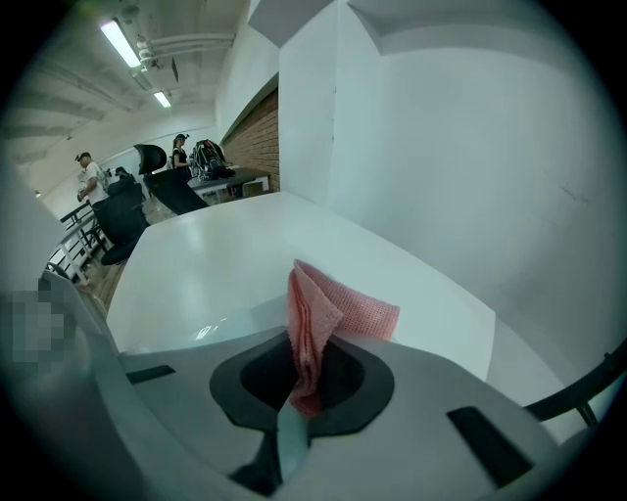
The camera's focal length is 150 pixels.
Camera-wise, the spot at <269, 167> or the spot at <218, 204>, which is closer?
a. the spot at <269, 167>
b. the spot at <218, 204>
b. the spot at <218, 204>
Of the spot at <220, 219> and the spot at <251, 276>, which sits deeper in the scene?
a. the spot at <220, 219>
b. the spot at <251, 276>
a. the spot at <220, 219>
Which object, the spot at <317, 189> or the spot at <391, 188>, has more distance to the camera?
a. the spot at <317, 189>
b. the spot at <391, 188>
a. the spot at <317, 189>
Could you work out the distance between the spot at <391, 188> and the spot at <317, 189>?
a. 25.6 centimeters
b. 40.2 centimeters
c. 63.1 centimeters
a. 25.6 centimeters
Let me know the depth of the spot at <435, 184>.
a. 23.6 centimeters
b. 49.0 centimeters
a. 23.6 centimeters
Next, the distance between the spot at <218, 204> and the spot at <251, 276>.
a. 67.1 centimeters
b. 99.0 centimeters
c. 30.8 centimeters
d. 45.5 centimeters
d. 45.5 centimeters
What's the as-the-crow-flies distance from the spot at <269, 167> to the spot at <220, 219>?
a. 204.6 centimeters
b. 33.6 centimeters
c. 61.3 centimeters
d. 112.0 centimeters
d. 112.0 centimeters
